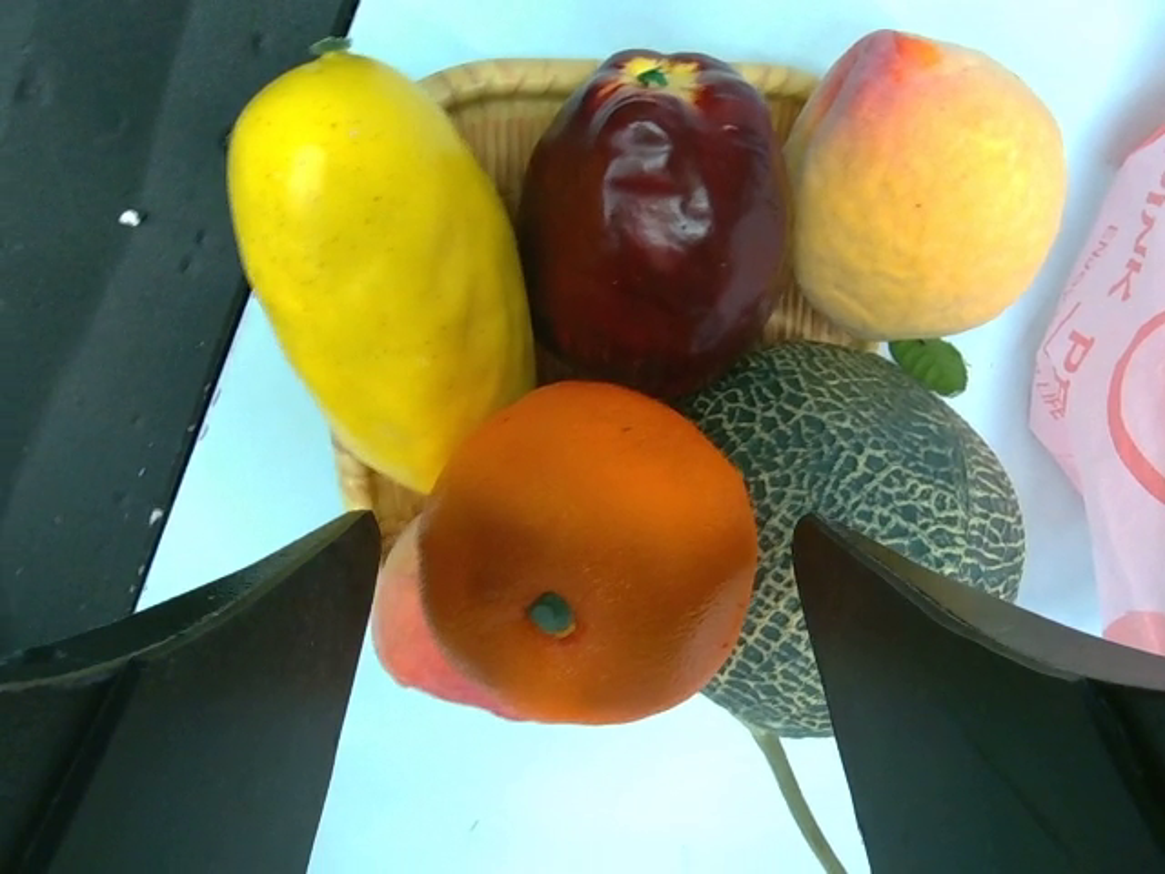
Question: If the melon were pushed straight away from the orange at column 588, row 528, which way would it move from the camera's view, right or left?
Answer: right

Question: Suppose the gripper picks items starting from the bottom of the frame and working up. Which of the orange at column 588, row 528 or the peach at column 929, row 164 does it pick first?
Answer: the orange

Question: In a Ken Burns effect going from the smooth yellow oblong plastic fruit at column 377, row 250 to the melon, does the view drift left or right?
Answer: right

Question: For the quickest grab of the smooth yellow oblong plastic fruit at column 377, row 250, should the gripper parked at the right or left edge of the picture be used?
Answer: left

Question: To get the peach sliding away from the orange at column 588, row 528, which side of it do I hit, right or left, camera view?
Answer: left

